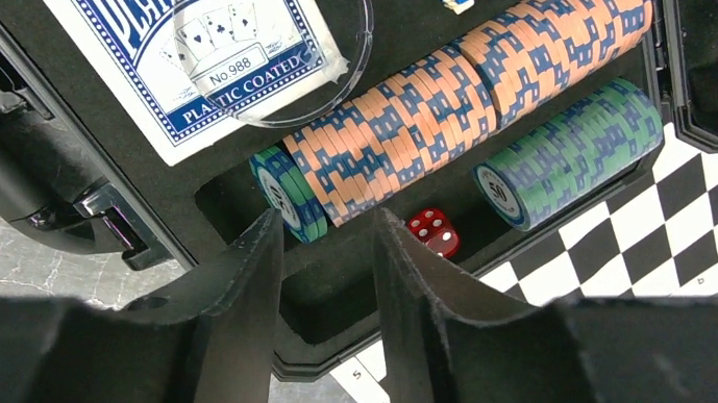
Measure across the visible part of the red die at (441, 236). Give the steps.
True size: about 2.5 cm
Edges: (418, 213), (457, 252)
Apparent size = sqrt((457 - 418)^2 + (252 - 213)^2) = 55 px
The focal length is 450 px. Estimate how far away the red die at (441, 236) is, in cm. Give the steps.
Depth = focal length * true size / apparent size = 450 * 2.5 / 55 = 20.5 cm
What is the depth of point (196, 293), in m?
0.08
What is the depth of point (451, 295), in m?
0.08
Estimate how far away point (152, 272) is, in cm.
22.0
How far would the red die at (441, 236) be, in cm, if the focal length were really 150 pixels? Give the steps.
Depth = focal length * true size / apparent size = 150 * 2.5 / 55 = 6.8 cm
